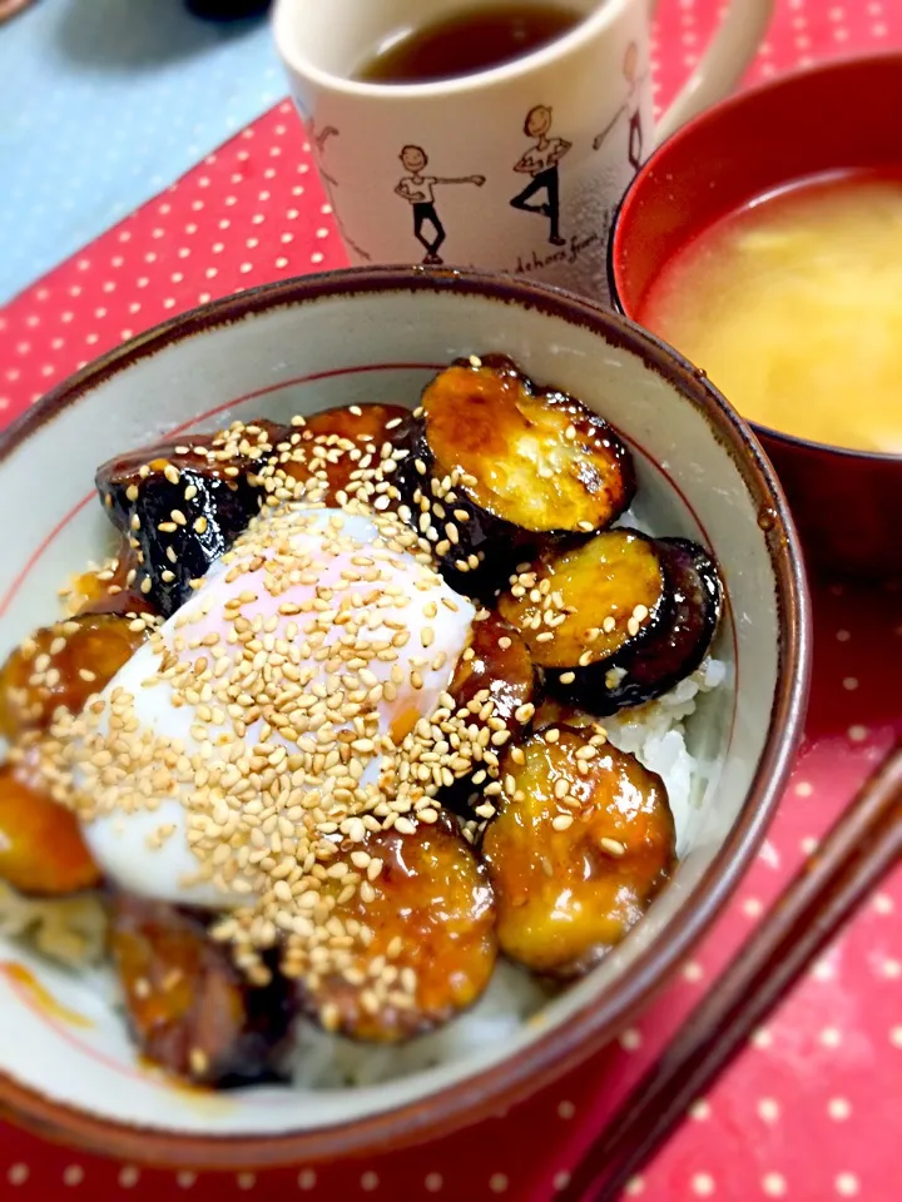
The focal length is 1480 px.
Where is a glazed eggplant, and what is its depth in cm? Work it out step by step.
Position in the image: (575, 849)
Endpoints: (555, 974), (593, 736)
Apparent size = sqrt((593 - 555)^2 + (974 - 736)^2) = 241 px
Actual size: about 3.9 cm
Distance from the camera = focal length * actual size / apparent size = 1480 * 3.9 / 241 = 24.0 cm
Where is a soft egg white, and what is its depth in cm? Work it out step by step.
Position in the image: (176, 724)
Endpoints: (97, 859), (409, 555)
Apparent size = sqrt((409 - 97)^2 + (859 - 555)^2) = 436 px
Actual size: about 7.6 cm
Distance from the camera = focal length * actual size / apparent size = 1480 * 7.6 / 436 = 25.8 cm
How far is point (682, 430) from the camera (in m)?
0.264
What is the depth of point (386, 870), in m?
0.243
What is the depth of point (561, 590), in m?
0.267
